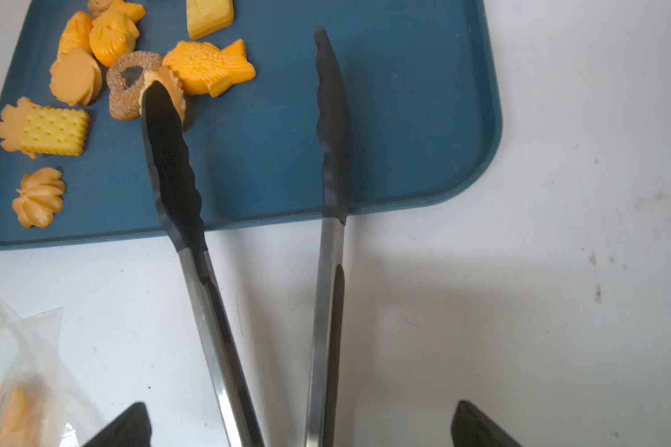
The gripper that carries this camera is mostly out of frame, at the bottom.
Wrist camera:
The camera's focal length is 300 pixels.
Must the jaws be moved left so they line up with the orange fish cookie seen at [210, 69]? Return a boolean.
True
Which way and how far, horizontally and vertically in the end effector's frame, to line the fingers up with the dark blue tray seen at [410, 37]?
Right by 6.4 centimetres, up by 11.2 centimetres
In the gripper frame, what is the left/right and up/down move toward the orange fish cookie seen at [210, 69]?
Left by 5.7 centimetres, up by 9.9 centimetres
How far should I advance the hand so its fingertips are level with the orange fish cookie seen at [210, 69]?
About 15.9 centimetres
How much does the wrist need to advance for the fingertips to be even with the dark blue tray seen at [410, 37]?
About 14.2 centimetres
